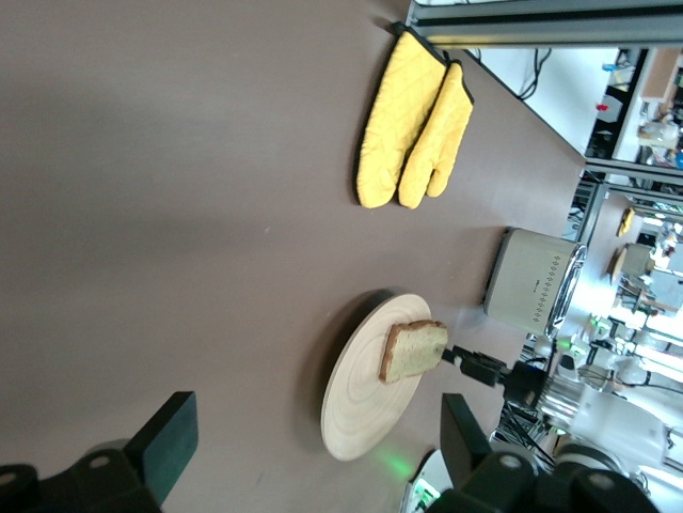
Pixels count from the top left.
What is the range offset of the spot at pixel column 395, row 476 behind the spot at pixel column 170, row 189? Give it in millimetres. No need to be exact. Just the number. 638
Check: the spot at pixel column 598, row 189 nearer than 5000 mm to camera? (yes/no) yes
Distance of the spot at pixel column 180, row 320 from camera < 170 mm? (yes/no) no
camera to the spot at pixel column 259, row 359 distance pls
Give it in millimetres. No need to be exact. Just the number. 526
The spot at pixel column 429, row 49 is how far from the camera? Give it in millimetres. No need to be exact. Just the number. 554
please estimate depth for the spot at pixel column 90, row 381
Give it in millimetres. No need to be exact. Just the number. 367
